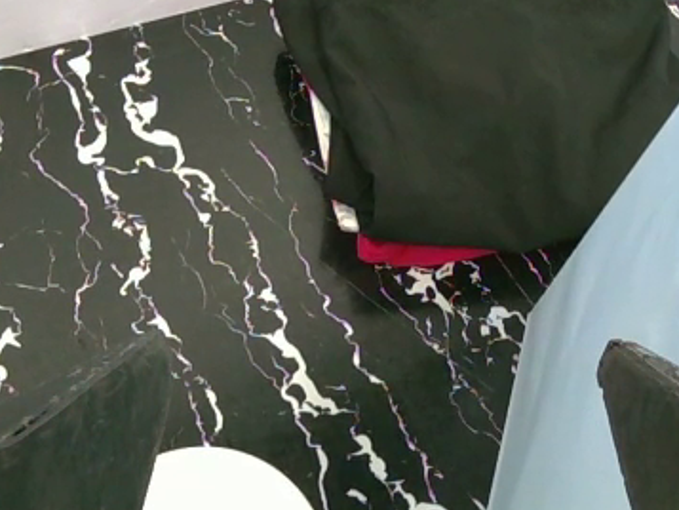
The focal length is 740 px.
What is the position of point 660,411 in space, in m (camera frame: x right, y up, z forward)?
(0.052, -0.026, 0.116)

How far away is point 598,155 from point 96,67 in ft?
1.160

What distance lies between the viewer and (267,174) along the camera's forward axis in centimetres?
50.8

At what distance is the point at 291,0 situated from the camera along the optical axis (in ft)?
1.693

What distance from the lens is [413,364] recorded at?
0.449 m

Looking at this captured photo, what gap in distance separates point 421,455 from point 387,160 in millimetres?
172

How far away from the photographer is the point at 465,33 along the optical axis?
0.495 metres

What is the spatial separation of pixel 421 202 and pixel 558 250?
0.120 metres

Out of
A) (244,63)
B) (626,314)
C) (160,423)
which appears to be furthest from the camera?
(244,63)

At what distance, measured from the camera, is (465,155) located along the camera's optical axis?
46.5 centimetres

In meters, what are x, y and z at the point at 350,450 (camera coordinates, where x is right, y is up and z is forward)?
(0.007, -0.111, 0.422)

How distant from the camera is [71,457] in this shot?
4.19 inches

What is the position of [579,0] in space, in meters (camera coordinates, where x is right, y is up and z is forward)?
(0.174, 0.184, 0.526)

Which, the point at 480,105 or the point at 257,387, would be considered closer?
the point at 257,387

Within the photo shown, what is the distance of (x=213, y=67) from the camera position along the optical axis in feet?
1.803

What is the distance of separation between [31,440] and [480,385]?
0.376 m

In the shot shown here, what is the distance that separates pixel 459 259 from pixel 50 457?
39.8cm

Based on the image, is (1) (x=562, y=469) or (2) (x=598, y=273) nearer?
(1) (x=562, y=469)

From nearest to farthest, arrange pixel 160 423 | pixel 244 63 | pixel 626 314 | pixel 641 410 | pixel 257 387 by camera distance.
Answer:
pixel 641 410, pixel 160 423, pixel 626 314, pixel 257 387, pixel 244 63

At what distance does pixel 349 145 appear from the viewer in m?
0.453

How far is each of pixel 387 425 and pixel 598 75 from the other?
0.907 feet

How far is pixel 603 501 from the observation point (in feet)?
0.755

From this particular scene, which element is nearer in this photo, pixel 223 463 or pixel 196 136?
pixel 223 463
